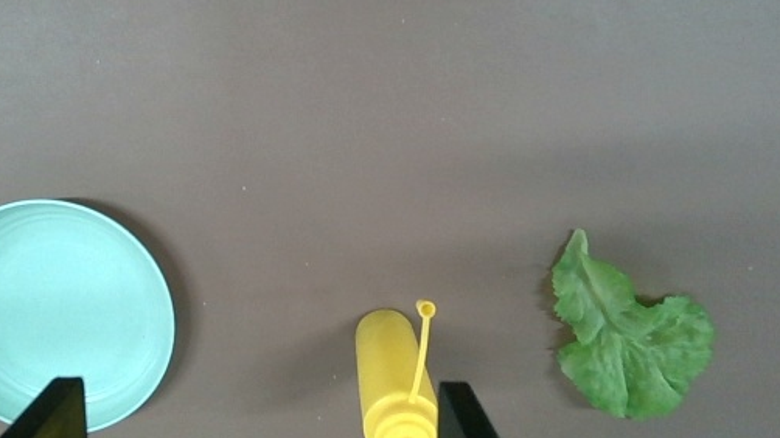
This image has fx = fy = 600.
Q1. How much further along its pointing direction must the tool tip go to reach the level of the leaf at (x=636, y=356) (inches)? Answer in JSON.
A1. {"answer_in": 11.7}

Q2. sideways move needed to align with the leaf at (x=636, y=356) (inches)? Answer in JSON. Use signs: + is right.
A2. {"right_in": 10.9}

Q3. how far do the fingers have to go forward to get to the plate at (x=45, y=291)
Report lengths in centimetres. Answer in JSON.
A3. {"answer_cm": 32.3}

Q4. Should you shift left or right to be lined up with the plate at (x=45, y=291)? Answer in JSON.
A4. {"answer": "left"}

